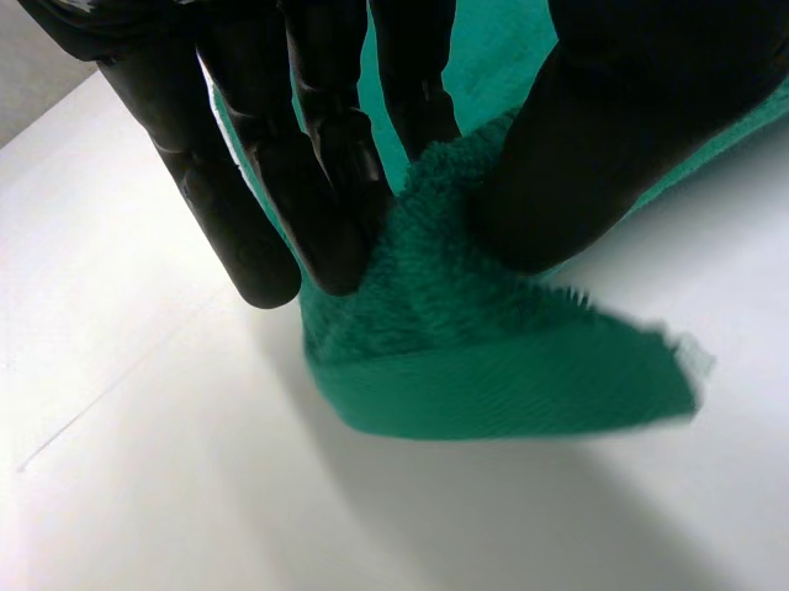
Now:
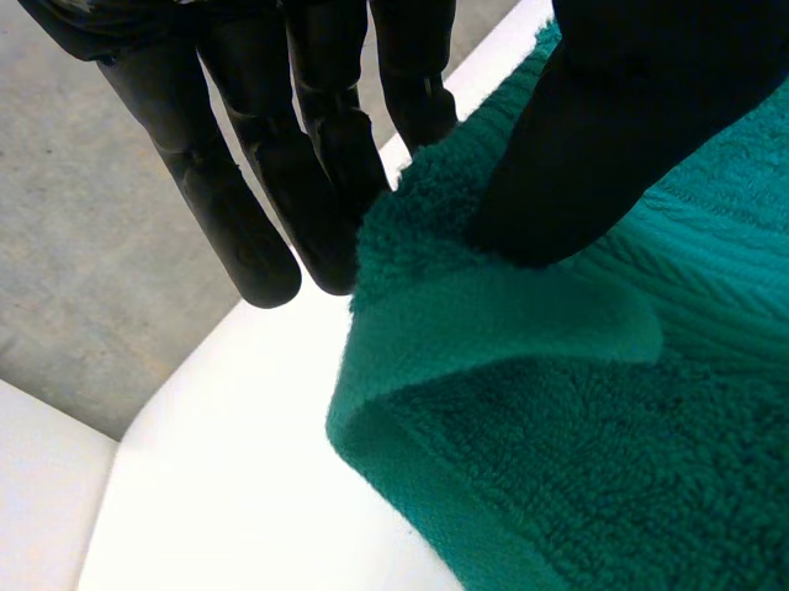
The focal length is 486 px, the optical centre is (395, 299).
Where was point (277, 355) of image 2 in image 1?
[113, 125]
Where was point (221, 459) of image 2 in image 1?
[69, 185]
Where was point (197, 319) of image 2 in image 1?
[32, 97]
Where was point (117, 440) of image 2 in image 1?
out of view
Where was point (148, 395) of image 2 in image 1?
out of view
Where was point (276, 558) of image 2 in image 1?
[113, 213]
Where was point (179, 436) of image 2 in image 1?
[27, 179]
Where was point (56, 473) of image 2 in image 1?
out of view
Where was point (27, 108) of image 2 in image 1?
out of view
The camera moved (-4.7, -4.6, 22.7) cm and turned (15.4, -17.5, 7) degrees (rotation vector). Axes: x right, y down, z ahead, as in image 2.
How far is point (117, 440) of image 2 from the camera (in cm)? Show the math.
Same point in image 1: out of view, so can't triangulate
Depth ~ 51.8 cm
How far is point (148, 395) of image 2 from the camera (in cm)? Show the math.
Same point in image 1: out of view, so can't triangulate
Depth ~ 52.1 cm
